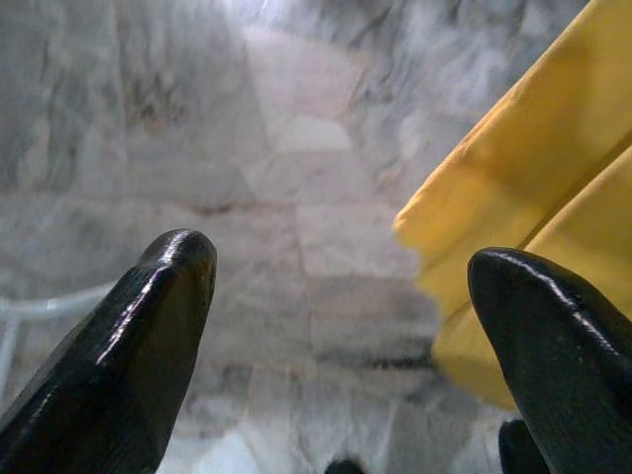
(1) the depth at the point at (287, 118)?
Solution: 847 mm.
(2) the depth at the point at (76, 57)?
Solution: 932 mm.
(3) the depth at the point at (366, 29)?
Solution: 921 mm.
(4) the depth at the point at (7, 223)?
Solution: 813 mm.
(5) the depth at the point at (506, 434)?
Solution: 604 mm.
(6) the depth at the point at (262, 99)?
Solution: 865 mm.
